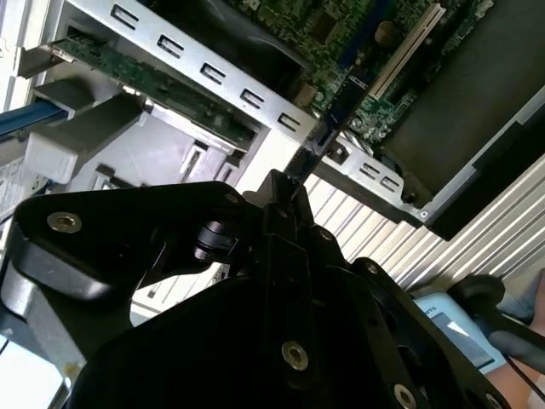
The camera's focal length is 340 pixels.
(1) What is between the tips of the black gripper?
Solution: A thin, dark strip-shaped part is between the gripper's tips.
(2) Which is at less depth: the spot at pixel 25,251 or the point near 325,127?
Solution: The spot at pixel 25,251
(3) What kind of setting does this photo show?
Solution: It shows the inside of open electronic equipment, with circuit boards and metal framing.
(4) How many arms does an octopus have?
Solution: An octopus has eight arms.
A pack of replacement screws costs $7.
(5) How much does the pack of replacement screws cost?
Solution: The pack of replacement screws costs $7.
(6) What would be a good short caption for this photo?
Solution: Black gripper working over exposed electronics
